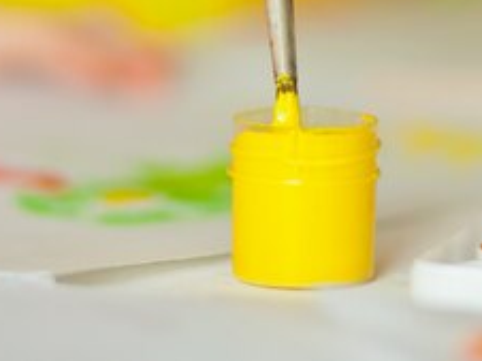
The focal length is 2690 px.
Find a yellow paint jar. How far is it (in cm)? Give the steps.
Pixel: (303, 199)
Opposite edges: (295, 287), (314, 107)
Size in pixels = √((314 − 295)² + (287 − 107)²) = 181 px
True size ≈ 4.1 cm
Depth = focal length × true size / size in pixels = 2690 × 4.1 / 181 = 60.9 cm
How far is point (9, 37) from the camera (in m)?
0.893
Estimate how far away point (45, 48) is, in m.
0.887
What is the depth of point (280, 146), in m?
0.602
